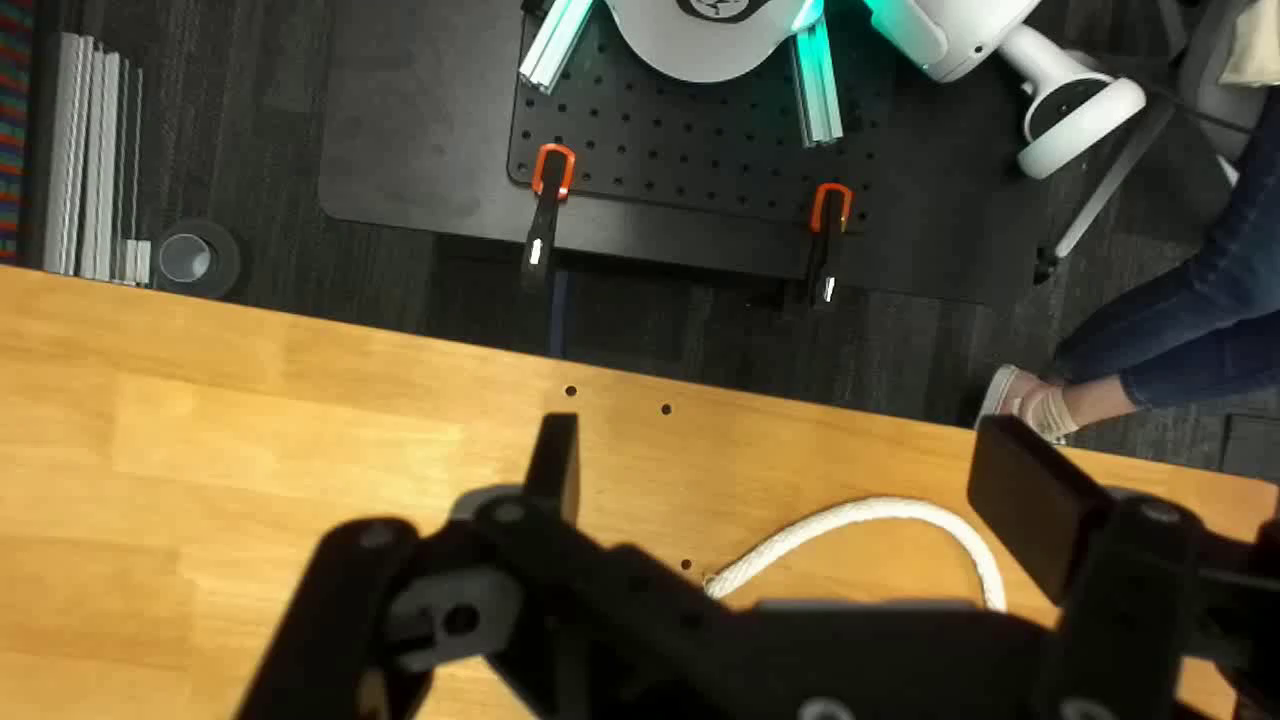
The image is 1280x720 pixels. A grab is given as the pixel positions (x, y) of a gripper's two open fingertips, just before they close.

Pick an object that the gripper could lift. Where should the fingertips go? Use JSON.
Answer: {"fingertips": [[800, 234], [849, 241]]}

